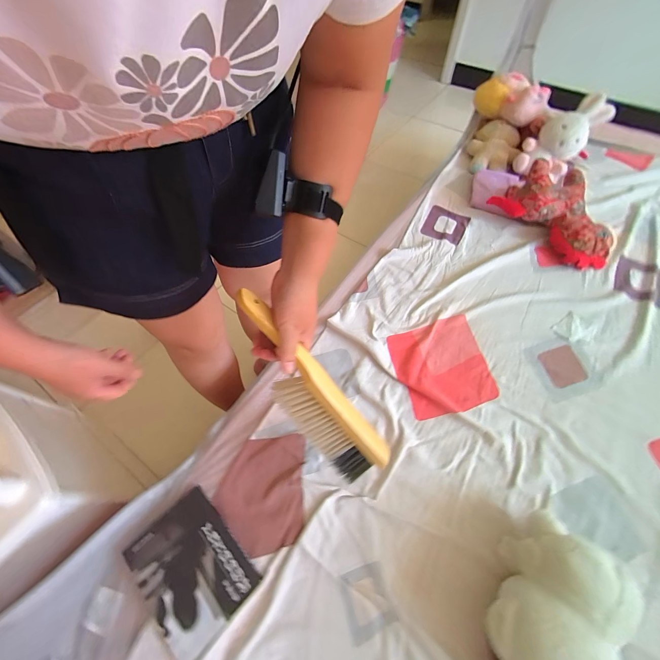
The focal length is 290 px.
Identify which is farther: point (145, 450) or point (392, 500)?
point (145, 450)

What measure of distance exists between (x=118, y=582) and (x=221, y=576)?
0.158 meters

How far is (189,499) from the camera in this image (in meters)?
0.503

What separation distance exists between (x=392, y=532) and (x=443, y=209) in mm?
877

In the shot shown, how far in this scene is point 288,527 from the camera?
49.0 cm

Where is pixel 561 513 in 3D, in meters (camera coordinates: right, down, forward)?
(0.412, 0.327, 0.522)

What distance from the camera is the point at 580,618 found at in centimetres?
36.3

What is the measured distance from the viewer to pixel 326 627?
1.402 feet

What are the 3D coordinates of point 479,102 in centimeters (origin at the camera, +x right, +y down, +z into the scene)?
(53.0, -80.9, 103.9)

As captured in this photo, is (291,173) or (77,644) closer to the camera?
(291,173)

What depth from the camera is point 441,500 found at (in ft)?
1.673

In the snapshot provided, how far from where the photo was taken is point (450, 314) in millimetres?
719

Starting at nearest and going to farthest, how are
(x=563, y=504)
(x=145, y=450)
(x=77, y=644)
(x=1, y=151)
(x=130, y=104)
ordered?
(x=130, y=104), (x=1, y=151), (x=77, y=644), (x=563, y=504), (x=145, y=450)

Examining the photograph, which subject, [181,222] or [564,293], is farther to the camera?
[564,293]

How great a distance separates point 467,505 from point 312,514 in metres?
0.269

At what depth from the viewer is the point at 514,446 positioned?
1.846 ft

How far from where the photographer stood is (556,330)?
2.272 ft

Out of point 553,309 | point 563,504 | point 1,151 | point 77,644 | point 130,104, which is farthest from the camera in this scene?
point 553,309

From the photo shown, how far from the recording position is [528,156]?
2.958 ft

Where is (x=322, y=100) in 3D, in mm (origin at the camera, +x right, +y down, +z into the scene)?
(-8, -236, 301)

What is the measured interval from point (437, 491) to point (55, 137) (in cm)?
63.7

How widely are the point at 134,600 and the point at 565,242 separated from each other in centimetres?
117.2
